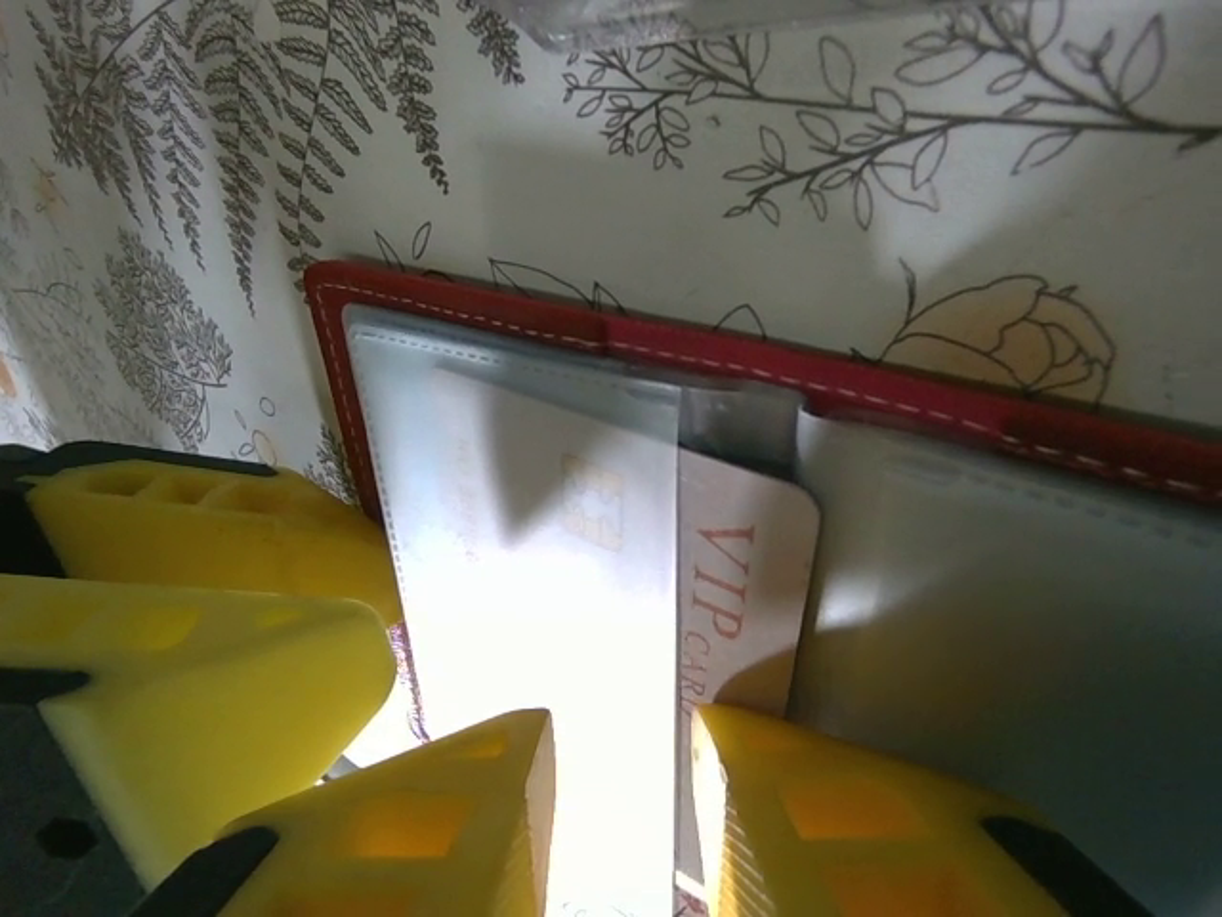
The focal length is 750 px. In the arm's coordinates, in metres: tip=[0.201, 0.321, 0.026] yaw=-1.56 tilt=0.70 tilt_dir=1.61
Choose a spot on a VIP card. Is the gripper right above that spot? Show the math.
VIP card: pixel (749, 574)
Spot straight below the gripper: (667, 702)
Offset right in the image ≈ 0.010 m
Offset up in the image ≈ 0.025 m
Image right, in the arm's axes = (cos(yaw), sin(yaw)) = (cos(-1.56), sin(-1.56)) = (0.011, -1.000)
Image up, in the arm's axes = (-sin(yaw), cos(yaw)) = (1.000, 0.011)
Move = offset right · image right + offset up · image up = 0.010 · (0.011, -1.000) + 0.025 · (1.000, 0.011) = (0.025, -0.010) m
Goal = tip + move = (0.201, 0.321) + (0.025, -0.010) = (0.226, 0.311) m
Length of the move = √(0.025² + (-0.010)²) = 0.027 m
Lined up (within 0.02 m)? 0.027 ≥ 0.02, so no
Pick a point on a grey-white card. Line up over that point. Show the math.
Grey-white card: pixel (554, 545)
Spot straight below the gripper: (667, 702)
Offset right in the image ≈ -0.019 m
Offset up in the image ≈ 0.017 m
Image right, in the arm's axes = (cos(yaw), sin(yaw)) = (cos(-1.56), sin(-1.56)) = (0.011, -1.000)
Image up, in the arm's axes = (-sin(yaw), cos(yaw)) = (1.000, 0.011)
Move = offset right · image right + offset up · image up = -0.019 · (0.011, -1.000) + 0.017 · (1.000, 0.011) = (0.017, 0.019) m
Goal = tip + move = (0.201, 0.321) + (0.017, 0.019) = (0.218, 0.340) m
Length of the move = √(0.017² + 0.019²) = 0.025 m
Lined up to begin with (within 0.02 m)? 0.025 ≥ 0.02, so no
